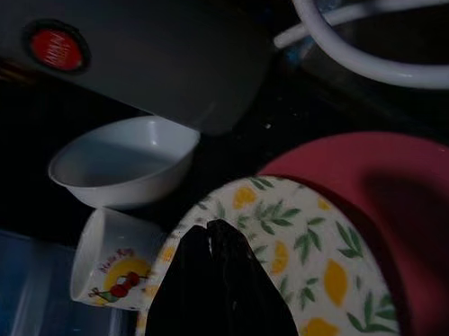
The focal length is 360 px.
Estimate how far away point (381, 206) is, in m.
0.153
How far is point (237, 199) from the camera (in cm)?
23.5
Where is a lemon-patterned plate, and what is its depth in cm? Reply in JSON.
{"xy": [315, 280], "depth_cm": 17.2}
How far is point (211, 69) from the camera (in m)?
0.286
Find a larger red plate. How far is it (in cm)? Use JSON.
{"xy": [414, 207], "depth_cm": 14.0}
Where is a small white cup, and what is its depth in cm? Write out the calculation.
Location: (112, 265)
Edges: (99, 306), (130, 216)
Span in the image = sqrt((130 - 99)**2 + (306 - 216)**2) = 95 px
Actual span ~ 8.3 cm
Distance = focal length * actual span / span in the image = 360 * 8.3 / 95 = 31.5 cm
